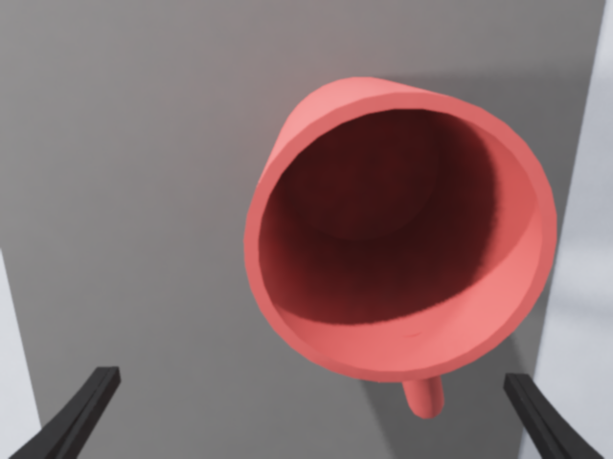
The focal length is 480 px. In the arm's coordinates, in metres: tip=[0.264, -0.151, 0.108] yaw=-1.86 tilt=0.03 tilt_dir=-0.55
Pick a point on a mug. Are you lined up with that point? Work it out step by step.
Mug: pixel (397, 234)
Where the gripper would land: (311, 238)
Offset right in the picture ≈ 0.034 m
Offset up in the picture ≈ 0.005 m
Picture right, in the arm's axes = (cos(yaw), sin(yaw)) = (cos(-1.86), sin(-1.86)) = (-0.285, -0.958)
Picture up, in the arm's axes = (-sin(yaw), cos(yaw)) = (0.958, -0.285)
Move = offset right × picture right + offset up × picture up = 0.034 × (-0.285, -0.958) + 0.005 × (0.958, -0.285) = (-0.005, -0.034) m
New position = tip + move = (0.264, -0.151) + (-0.005, -0.034) = (0.259, -0.185) m
Distance to move = √((-0.005)² + (-0.034)²) = 0.034 m
Lined up (within 0.02 m)? 0.034 ≥ 0.02, so no
